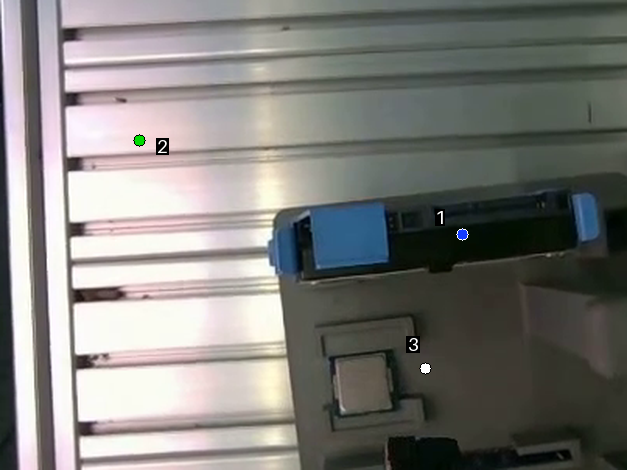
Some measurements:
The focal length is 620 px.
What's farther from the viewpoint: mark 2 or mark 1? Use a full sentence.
Comparing mark 2 with mark 1, the object at greater depth is mark 2.
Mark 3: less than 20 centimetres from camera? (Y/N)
N.
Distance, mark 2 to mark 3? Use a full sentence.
Mark 2 and mark 3 sit about 22.1 centimetres from each other.
